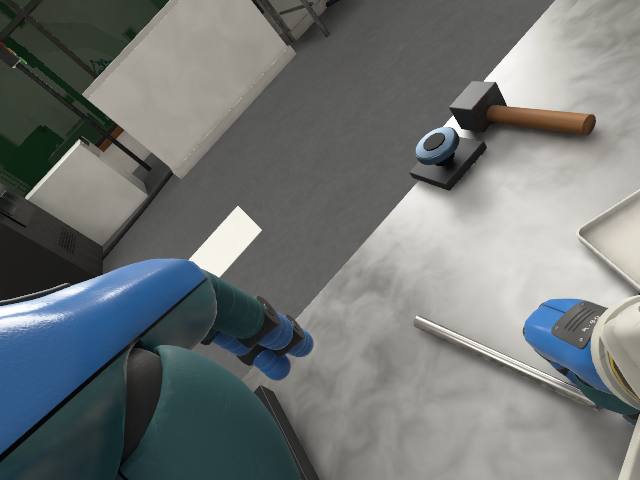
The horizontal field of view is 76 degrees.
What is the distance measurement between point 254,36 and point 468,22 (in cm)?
268.3

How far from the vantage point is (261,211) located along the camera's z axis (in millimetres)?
2962

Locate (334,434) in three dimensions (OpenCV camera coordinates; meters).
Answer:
(0.018, 0.238, 0.503)

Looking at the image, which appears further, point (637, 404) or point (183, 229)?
point (183, 229)

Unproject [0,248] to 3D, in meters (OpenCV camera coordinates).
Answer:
(-3.000, 0.080, 3.856)

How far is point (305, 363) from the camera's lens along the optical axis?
1.978 feet

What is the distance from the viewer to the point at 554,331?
0.291 m

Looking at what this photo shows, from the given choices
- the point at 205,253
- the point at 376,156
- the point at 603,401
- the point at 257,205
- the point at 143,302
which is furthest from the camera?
the point at 257,205

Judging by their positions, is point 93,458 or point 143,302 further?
point 143,302

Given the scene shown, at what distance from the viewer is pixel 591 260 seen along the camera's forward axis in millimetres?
432

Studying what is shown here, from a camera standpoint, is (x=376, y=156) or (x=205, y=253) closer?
(x=205, y=253)

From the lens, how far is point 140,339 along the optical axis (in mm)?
84

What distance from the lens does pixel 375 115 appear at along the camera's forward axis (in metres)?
2.737

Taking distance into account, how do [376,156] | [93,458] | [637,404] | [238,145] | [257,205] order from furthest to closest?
[238,145]
[257,205]
[376,156]
[637,404]
[93,458]

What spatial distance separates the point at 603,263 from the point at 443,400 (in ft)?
0.717

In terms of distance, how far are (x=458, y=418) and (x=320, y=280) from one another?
166.4 centimetres

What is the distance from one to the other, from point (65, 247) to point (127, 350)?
499.5 cm

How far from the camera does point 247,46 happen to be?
458.5 cm

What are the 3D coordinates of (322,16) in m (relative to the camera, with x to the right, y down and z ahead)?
(0.031, -2.768, 5.086)

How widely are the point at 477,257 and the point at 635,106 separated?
26.7 centimetres

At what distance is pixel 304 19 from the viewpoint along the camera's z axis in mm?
5126

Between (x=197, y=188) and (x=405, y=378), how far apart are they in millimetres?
4003

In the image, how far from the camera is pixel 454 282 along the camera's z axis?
0.523m
